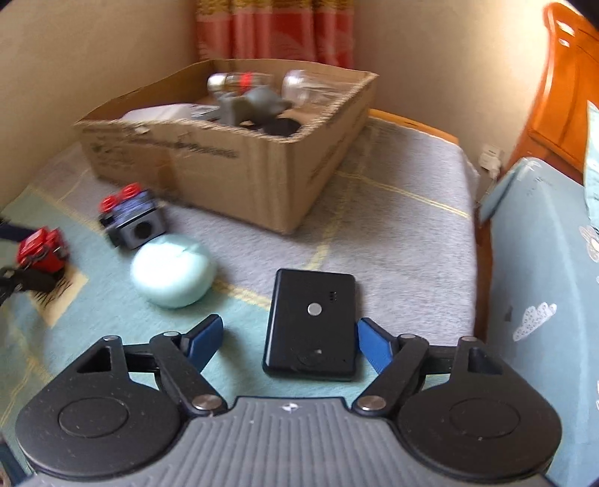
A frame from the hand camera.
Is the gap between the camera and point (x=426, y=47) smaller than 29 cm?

No.

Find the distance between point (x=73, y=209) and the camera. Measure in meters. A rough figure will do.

Maybe 0.23 m.

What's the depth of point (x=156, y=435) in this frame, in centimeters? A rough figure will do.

Maybe 4 cm.

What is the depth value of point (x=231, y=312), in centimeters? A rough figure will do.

It's about 16 cm away.

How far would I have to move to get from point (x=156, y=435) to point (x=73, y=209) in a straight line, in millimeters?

The distance is about 289 mm.

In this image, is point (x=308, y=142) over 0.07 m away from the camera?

Yes.

